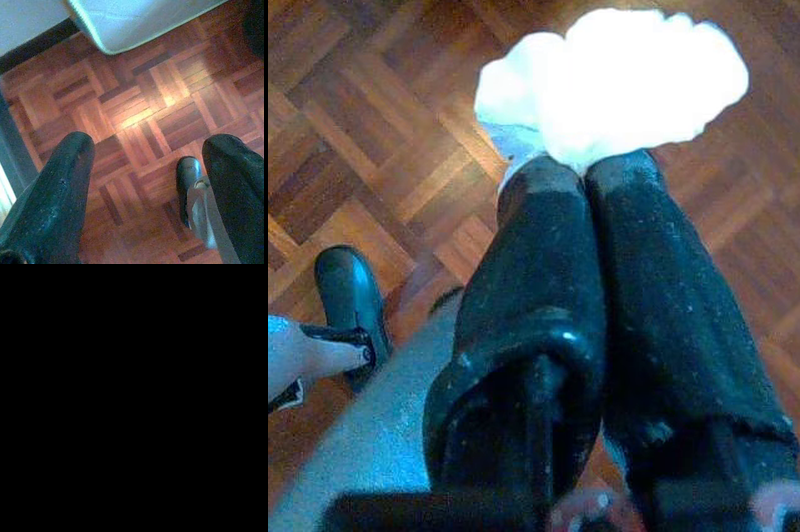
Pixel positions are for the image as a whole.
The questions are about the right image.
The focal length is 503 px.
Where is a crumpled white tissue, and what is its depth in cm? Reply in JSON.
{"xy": [610, 85], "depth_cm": 8.1}
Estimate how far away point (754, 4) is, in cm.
63.0
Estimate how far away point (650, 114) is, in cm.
8.1
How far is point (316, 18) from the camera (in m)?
0.646
